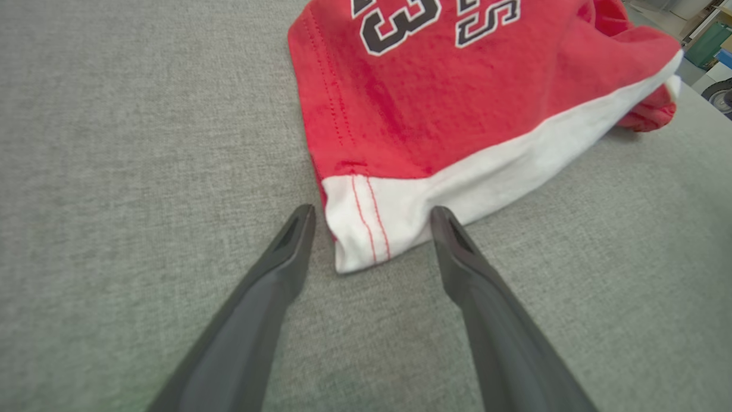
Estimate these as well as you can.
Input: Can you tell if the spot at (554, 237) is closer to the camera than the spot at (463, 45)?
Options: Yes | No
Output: No
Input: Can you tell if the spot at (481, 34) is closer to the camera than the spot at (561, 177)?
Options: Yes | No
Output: Yes
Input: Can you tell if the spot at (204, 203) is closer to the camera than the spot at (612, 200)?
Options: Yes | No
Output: Yes
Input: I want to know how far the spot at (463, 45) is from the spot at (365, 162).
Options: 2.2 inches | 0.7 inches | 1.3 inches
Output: 2.2 inches
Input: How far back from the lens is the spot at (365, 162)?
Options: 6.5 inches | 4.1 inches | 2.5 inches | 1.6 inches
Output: 4.1 inches
